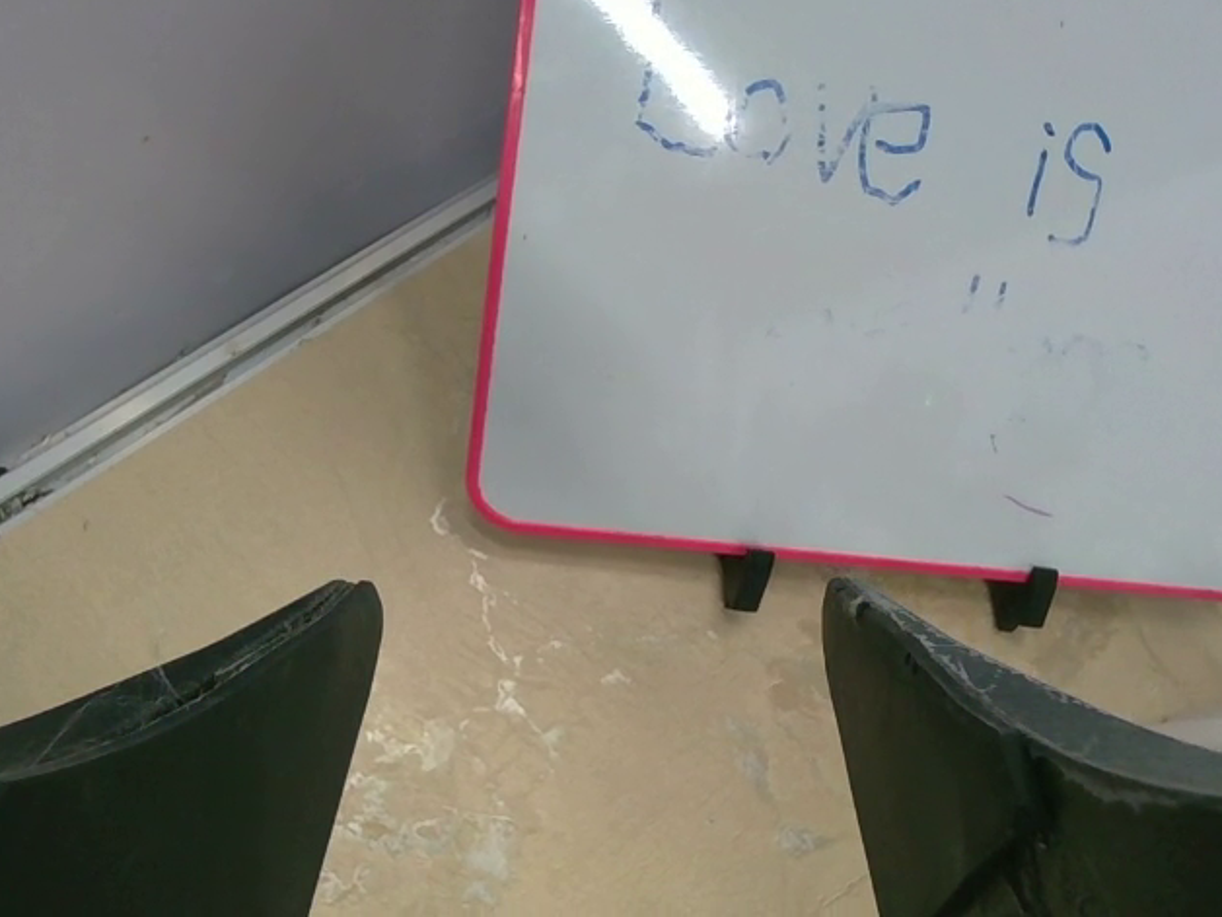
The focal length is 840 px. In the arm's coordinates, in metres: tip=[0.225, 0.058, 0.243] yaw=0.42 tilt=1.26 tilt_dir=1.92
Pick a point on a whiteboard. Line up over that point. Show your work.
Whiteboard: at (964, 256)
Spot straight below the gripper: (486, 733)
Error right in the picture ~ 0.169 m
Error up in the picture ~ 0.179 m
Picture right, in the arm's axes = (cos(yaw), sin(yaw)) = (cos(0.42), sin(0.42)) = (0.913, 0.408)
Picture up, in the arm's axes = (-sin(yaw), cos(yaw)) = (-0.408, 0.913)
Move = error right * picture right + error up * picture up = 0.169 * (0.913, 0.408) + 0.179 * (-0.408, 0.913) = (0.081, 0.232) m
New position = tip + move = (0.225, 0.058) + (0.081, 0.232) = (0.306, 0.290) m
Length of the move = sqrt(0.081**2 + 0.232**2) = 0.246 m
Lined up before the move (within 0.02 m)? 0.246 >= 0.02, so no
